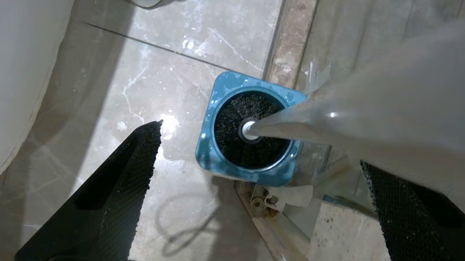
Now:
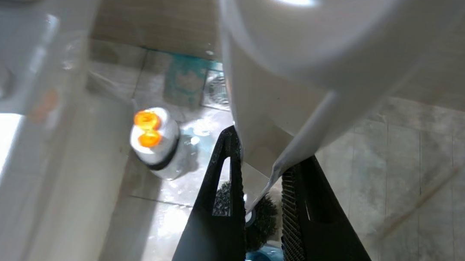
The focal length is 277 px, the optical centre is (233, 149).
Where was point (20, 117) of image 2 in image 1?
out of view
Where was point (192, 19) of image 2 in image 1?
out of view
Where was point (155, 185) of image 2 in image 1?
[127, 16]
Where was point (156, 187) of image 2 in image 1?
[128, 19]
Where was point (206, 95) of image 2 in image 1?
out of view
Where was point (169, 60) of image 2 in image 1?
out of view
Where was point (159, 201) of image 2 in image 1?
[130, 38]
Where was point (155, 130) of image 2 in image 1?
out of view
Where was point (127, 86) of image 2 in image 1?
out of view
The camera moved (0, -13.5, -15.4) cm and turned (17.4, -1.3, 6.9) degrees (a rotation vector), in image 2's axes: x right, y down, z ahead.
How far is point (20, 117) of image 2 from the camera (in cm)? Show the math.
Same point in image 1: out of view, so can't triangulate
Depth ≈ 21.6 cm
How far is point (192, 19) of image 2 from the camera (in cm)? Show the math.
Same point in image 1: out of view, so can't triangulate
Depth ≈ 59.2 cm
